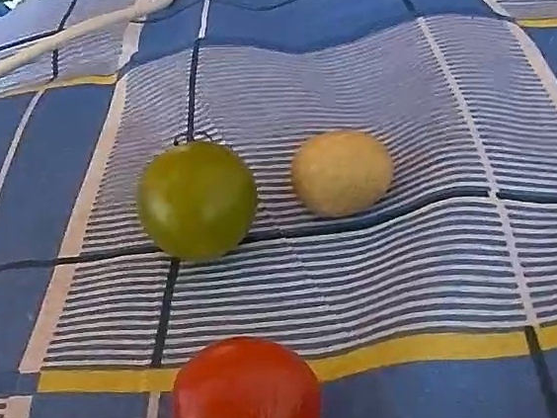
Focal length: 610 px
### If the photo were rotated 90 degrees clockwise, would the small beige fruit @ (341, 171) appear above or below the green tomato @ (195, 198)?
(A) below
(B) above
A

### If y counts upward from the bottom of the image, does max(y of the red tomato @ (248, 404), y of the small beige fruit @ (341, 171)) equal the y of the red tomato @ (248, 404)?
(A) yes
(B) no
B

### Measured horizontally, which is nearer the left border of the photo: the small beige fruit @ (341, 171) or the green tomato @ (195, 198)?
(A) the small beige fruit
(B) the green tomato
B

